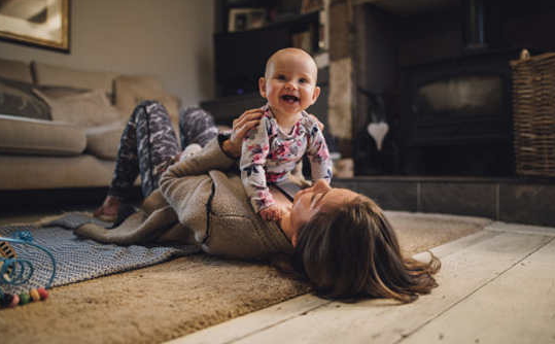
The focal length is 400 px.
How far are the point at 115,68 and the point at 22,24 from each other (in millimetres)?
696

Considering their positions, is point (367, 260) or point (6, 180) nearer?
point (367, 260)

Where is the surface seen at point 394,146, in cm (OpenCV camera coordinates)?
(77, -16, 258)

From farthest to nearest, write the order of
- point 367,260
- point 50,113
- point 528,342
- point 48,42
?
point 48,42 > point 50,113 > point 367,260 > point 528,342

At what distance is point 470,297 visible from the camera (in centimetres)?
76

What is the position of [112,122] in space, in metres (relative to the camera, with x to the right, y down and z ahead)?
(-1.09, -0.33, 2.65)

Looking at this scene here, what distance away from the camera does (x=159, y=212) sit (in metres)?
1.16

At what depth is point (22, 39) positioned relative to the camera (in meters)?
2.82

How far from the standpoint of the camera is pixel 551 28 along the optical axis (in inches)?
91.4

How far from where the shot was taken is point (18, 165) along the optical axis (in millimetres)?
2031

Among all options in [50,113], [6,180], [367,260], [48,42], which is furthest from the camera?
[48,42]

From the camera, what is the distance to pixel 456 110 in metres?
2.32

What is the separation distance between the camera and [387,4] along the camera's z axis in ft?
9.00

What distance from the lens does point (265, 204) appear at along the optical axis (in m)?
0.97

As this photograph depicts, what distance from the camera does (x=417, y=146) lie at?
96.5 inches

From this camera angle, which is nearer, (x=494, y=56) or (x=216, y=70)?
(x=494, y=56)

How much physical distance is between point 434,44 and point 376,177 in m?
1.22

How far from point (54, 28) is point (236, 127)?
2.60 meters

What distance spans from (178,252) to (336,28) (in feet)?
7.53

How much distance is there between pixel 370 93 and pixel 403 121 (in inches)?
11.2

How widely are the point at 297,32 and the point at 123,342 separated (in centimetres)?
307

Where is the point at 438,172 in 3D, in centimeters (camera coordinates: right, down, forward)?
(107, 0, 263)

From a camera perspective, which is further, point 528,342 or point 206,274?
point 206,274
